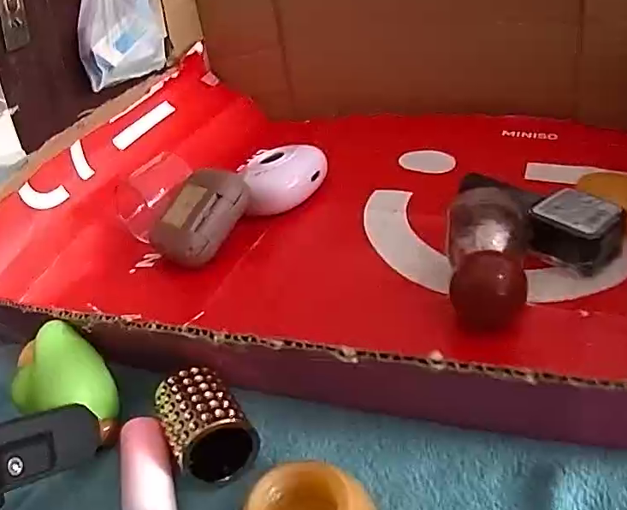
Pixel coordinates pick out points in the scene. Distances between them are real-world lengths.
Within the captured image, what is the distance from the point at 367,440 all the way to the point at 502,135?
23.6cm

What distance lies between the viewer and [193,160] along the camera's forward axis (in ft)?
1.15

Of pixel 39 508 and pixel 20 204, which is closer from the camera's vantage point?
pixel 39 508

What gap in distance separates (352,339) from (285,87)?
26.8 centimetres

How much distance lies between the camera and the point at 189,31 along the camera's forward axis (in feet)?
1.26

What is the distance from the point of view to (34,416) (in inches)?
5.37

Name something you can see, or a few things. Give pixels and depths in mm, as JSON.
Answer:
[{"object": "pink nail polish bottle", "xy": [145, 483], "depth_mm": 137}]

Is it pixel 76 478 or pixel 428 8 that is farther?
pixel 428 8

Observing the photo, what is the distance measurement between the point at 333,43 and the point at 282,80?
51mm

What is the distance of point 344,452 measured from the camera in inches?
5.77

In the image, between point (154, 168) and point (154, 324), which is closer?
point (154, 324)

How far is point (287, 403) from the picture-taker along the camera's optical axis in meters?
0.17

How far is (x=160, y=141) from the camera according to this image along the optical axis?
354 mm

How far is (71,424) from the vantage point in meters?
0.15

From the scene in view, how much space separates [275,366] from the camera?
5.66 inches

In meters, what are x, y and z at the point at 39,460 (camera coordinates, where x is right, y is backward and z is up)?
(-0.085, -0.133, -0.053)

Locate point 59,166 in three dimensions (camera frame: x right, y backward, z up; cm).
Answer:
(-15.9, -29.7, 6.1)

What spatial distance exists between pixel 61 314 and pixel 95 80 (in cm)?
98.9
